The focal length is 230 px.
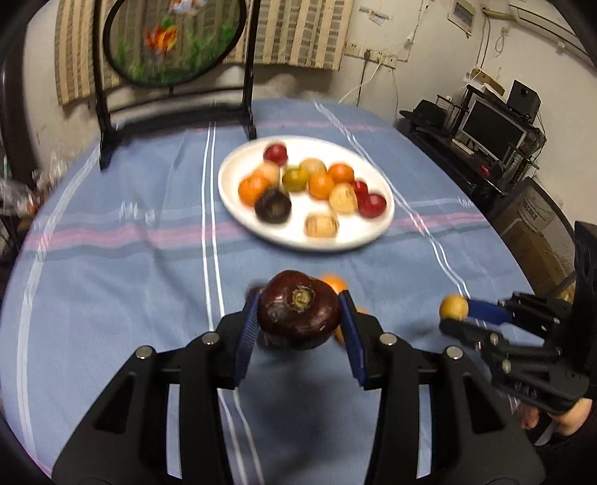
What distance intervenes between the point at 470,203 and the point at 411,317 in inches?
14.09

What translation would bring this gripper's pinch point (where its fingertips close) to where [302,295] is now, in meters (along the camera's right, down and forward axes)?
(0.003, -0.006, -0.021)

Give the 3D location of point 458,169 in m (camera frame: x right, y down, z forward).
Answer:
(0.770, -0.322, 0.874)

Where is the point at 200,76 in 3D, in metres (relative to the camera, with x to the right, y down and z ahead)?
(-0.203, -0.333, 0.360)

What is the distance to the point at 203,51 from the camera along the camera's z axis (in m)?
0.32

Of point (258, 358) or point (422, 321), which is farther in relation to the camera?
point (422, 321)

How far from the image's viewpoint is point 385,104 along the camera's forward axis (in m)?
1.15

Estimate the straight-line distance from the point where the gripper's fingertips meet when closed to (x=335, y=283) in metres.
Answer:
0.09

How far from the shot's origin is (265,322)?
0.354 feet

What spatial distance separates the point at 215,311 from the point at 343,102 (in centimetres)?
123.3

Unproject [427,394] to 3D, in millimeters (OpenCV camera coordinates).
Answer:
(132, 161, 165)

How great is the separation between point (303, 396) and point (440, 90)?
5.785 ft

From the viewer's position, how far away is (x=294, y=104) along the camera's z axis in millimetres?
595

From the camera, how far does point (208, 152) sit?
1.286 ft

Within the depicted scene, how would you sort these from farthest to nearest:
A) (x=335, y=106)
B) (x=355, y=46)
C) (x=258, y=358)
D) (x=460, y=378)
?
(x=355, y=46) → (x=335, y=106) → (x=258, y=358) → (x=460, y=378)

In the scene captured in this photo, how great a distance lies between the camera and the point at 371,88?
3.470ft

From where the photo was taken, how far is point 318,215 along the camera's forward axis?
0.844ft

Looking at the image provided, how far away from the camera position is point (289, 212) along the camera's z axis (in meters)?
0.28

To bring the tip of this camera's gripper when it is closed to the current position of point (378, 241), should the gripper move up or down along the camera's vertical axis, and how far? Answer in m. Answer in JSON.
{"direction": "up", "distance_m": 0.028}

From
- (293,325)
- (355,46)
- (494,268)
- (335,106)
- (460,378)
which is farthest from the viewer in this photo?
(355,46)

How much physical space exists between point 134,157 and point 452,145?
4.185 feet

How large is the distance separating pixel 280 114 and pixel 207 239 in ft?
1.40

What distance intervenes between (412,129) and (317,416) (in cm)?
141.9

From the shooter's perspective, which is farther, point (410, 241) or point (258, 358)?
point (410, 241)

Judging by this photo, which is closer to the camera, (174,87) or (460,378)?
(460,378)

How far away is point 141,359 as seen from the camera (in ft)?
0.19

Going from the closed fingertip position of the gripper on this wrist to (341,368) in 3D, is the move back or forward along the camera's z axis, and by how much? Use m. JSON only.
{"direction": "forward", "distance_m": 0.054}
